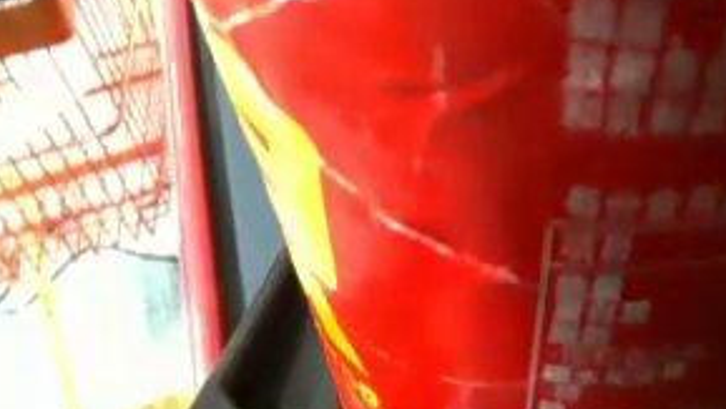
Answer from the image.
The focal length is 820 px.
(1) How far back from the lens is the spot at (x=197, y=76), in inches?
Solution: 14.3 in
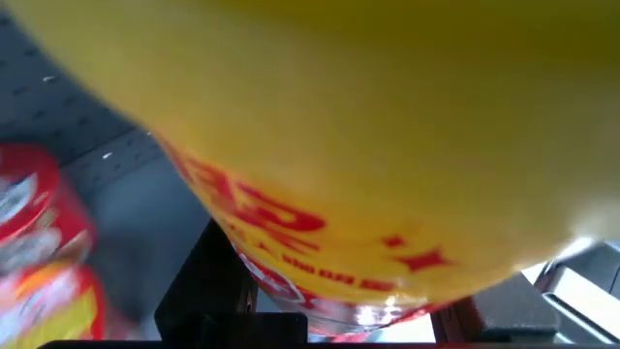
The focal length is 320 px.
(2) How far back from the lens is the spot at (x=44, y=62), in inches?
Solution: 9.8 in
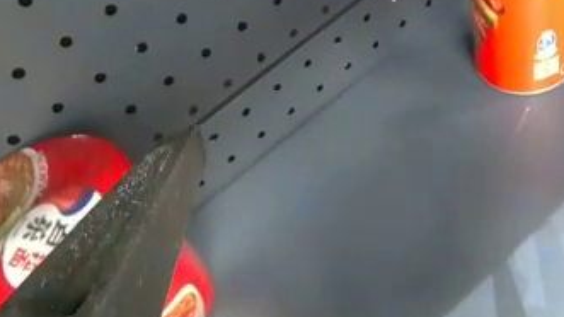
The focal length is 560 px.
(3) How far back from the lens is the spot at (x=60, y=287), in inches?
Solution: 3.4 in
